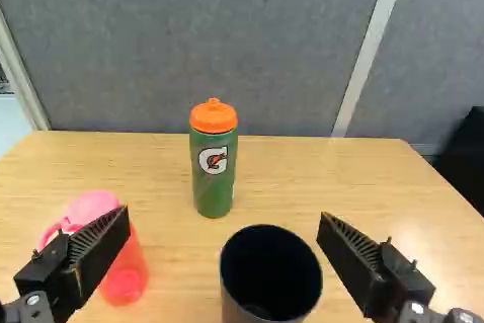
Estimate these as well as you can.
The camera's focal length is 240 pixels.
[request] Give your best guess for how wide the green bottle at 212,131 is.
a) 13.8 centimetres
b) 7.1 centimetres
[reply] b
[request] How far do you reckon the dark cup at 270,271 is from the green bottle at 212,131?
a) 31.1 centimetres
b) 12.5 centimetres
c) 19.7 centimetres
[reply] c
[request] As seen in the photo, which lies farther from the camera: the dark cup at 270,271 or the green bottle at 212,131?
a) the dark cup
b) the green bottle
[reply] b
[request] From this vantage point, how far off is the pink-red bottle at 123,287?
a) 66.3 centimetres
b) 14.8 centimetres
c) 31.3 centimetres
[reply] c
